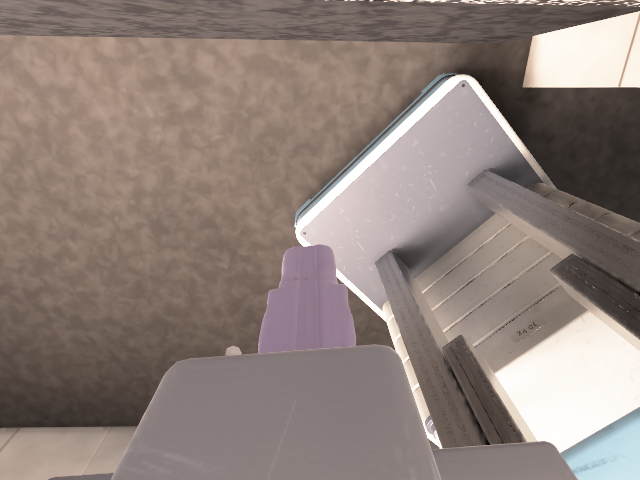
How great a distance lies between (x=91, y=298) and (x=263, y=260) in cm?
60.1

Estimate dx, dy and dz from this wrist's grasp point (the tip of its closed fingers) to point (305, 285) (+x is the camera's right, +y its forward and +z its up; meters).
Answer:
(-0.001, -0.037, -0.006)

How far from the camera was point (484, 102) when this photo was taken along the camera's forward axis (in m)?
0.833

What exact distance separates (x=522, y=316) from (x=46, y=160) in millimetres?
1278

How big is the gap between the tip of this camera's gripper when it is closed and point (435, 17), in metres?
0.605

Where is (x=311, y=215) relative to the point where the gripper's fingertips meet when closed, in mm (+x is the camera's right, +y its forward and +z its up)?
(-17, 756, 71)

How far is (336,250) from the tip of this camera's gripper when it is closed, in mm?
795

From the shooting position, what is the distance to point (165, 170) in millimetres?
1092

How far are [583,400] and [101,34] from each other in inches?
49.13

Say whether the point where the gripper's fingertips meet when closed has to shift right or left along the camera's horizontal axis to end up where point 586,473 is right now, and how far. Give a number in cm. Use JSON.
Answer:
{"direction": "right", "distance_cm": 11.5}

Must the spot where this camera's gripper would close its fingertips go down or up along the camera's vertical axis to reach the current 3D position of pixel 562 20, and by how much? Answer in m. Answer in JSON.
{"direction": "up", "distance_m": 0.374}

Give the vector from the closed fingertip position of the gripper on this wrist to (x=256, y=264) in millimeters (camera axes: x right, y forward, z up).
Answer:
(-204, 1047, -70)

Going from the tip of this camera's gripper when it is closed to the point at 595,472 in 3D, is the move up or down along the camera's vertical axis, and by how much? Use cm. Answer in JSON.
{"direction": "down", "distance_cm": 8.5}

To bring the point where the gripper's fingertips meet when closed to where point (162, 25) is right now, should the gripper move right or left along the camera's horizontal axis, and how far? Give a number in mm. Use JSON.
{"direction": "left", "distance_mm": 302}

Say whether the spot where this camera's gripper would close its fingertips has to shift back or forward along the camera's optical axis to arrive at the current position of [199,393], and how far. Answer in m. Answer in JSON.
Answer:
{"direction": "back", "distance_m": 0.125}

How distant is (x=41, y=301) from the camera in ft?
4.099

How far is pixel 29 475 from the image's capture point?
1281 millimetres

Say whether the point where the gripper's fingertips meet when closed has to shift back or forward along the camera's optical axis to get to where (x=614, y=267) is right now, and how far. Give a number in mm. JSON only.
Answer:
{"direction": "forward", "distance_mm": 303}

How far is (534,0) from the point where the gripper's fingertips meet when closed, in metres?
0.254

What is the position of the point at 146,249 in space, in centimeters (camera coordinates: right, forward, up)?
(-55.5, 118.6, -3.0)
